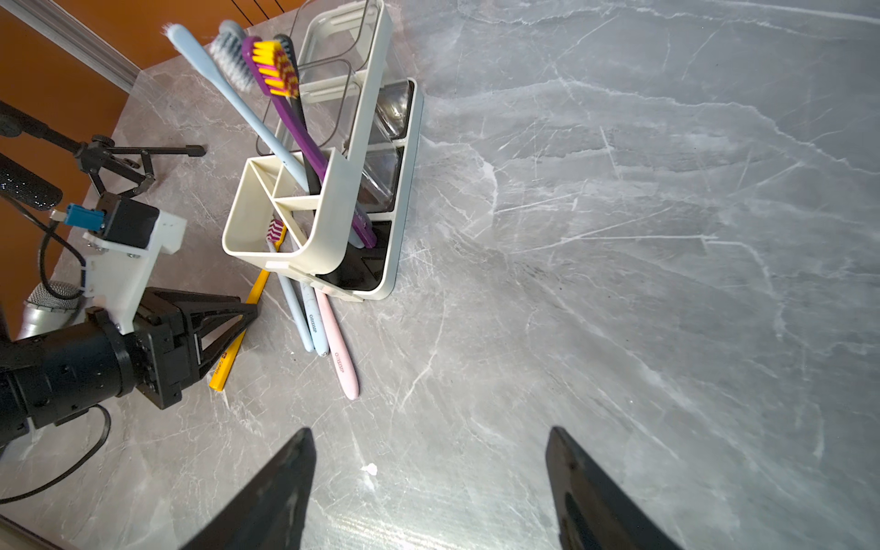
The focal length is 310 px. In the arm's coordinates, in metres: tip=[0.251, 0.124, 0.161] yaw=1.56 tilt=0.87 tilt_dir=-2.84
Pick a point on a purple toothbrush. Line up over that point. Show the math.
Purple toothbrush: at (286, 109)
Where the gripper would land: (502, 411)
Error right in the picture ≈ -0.081 m
Error up in the picture ≈ 0.143 m
Picture right, in the arm's axes = (cos(yaw), sin(yaw)) = (cos(1.56), sin(1.56)) = (0.011, 1.000)
Picture up, in the arm's axes = (-sin(yaw), cos(yaw)) = (-1.000, 0.011)
Move = error right × picture right + error up × picture up = -0.081 × (0.011, 1.000) + 0.143 × (-1.000, 0.011) = (-0.144, -0.079) m
Target = tip + move = (0.251, 0.124) + (-0.144, -0.079) = (0.107, 0.045) m
Distance to move = √((-0.144)² + (-0.079)²) = 0.164 m
Already lined up (within 0.02 m)? 0.164 ≥ 0.02, so no
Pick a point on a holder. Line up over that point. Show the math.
Holder: at (343, 190)
Where the gripper would land: (502, 411)
Error right in the picture ≈ -0.084 m
Error up in the picture ≈ 0.134 m
Picture right, in the arm's axes = (cos(yaw), sin(yaw)) = (cos(1.56), sin(1.56)) = (0.011, 1.000)
Picture up, in the arm's axes = (-sin(yaw), cos(yaw)) = (-1.000, 0.011)
Move = error right × picture right + error up × picture up = -0.084 × (0.011, 1.000) + 0.134 × (-1.000, 0.011) = (-0.135, -0.083) m
Target = tip + move = (0.251, 0.124) + (-0.135, -0.083) = (0.116, 0.041) m
Distance to move = √((-0.135)² + (-0.083)²) = 0.158 m
Already lined up (within 0.02 m)? 0.158 ≥ 0.02, so no
